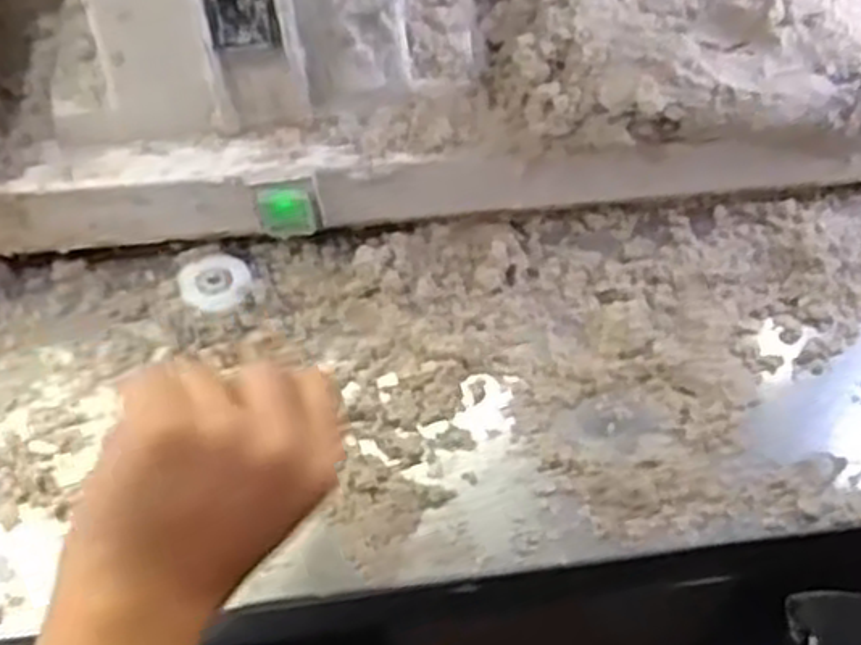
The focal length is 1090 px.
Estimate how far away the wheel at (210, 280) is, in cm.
51.1
